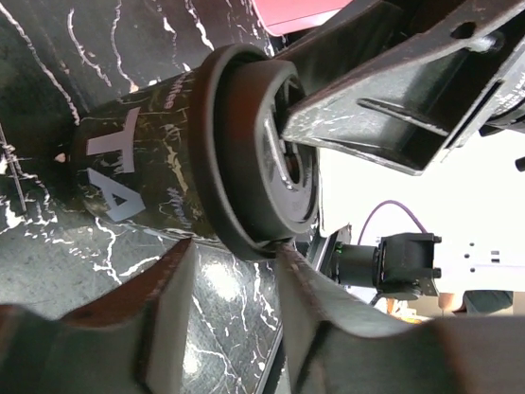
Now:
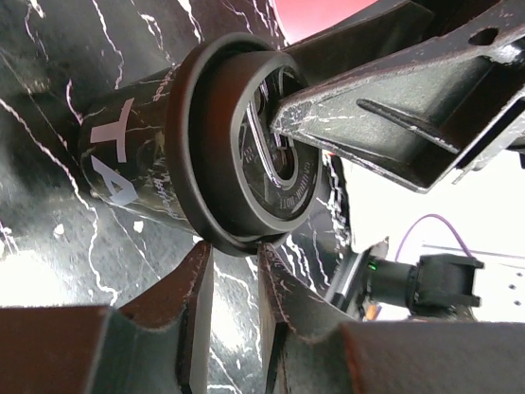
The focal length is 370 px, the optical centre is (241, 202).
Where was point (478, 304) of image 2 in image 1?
[439, 275]
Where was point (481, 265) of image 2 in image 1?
[439, 240]
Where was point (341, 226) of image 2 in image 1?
hidden
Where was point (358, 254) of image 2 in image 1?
[326, 239]
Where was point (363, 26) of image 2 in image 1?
moved
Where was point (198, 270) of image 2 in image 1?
on the gripper
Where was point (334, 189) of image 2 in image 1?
hidden
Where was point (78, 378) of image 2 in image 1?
on the gripper
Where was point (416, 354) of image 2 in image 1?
on the gripper
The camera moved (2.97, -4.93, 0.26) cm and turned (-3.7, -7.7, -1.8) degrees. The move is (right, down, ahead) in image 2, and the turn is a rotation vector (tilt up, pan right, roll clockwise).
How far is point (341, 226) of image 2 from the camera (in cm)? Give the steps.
Match in image 1: hidden, so can't triangulate
Depth ≈ 48.2 cm
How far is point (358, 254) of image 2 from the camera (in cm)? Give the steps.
Match in image 1: (326, 239)
Lens distortion: small
With the camera's turn undone = (326, 239) rotated by (3.7, 7.7, 1.8) degrees = (379, 220)
Shift in y = 220 - 254 = -34 px
Pixels from centre = 220 - 202 = 18 px
Depth = (focal length · move down - pixels from centre · move ahead) / shift = (370 · (-4.93) - 18 · 0.26) / (-34) = (-1824.1 - 4.68) / (-34) = -1828.78 / (-34) = 53.8 cm
